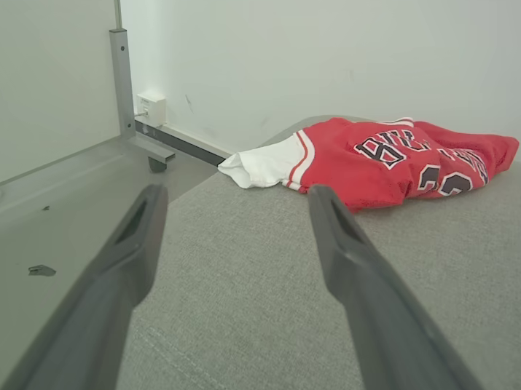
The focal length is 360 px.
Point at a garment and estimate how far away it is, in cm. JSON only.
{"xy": [386, 163], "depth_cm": 32.5}
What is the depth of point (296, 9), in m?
0.77
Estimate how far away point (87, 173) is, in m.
1.05
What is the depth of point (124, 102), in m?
1.01
